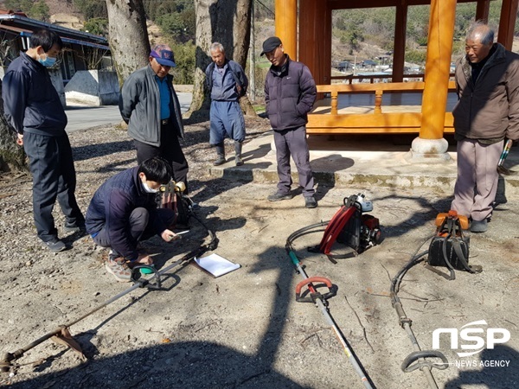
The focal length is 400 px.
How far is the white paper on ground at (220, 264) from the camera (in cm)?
345.7
